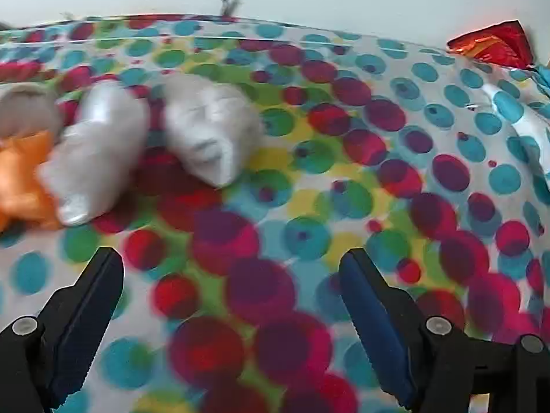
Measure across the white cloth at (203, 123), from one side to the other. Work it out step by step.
Actual size ≈ 4.8 cm
Edges: (178, 157), (232, 85)
Apparent size = sqrt((232 - 178)^2 + (157 - 85)^2) = 90 px
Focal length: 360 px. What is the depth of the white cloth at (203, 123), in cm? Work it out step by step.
Distance = focal length * actual size / apparent size = 360 * 4.8 / 90 = 19.2 cm
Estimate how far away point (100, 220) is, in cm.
18.2
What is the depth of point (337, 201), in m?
0.18
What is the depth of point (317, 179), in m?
0.19
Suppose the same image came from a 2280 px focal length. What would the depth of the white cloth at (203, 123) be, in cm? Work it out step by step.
Distance = focal length * actual size / apparent size = 2280 * 4.8 / 90 = 121.6 cm
